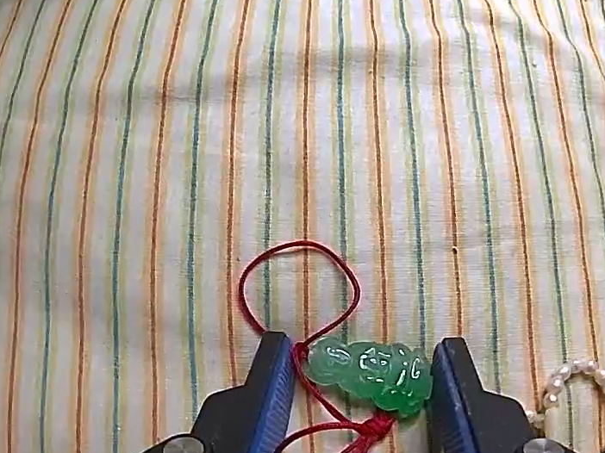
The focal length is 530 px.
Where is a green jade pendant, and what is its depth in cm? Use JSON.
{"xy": [389, 378], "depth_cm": 11.6}
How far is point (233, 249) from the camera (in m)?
0.12
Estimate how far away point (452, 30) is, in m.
0.15
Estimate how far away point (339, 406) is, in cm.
11.5
